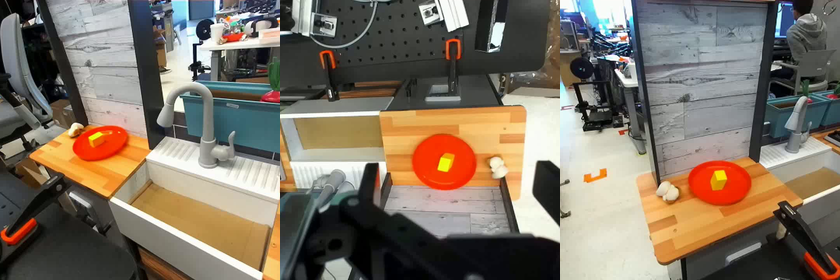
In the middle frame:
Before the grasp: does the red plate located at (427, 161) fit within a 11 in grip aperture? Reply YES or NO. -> YES
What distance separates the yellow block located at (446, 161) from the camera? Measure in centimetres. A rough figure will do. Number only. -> 82
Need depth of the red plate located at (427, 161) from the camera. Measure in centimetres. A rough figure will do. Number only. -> 85
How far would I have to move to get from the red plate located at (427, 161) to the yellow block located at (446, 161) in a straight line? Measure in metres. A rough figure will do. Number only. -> 0.06
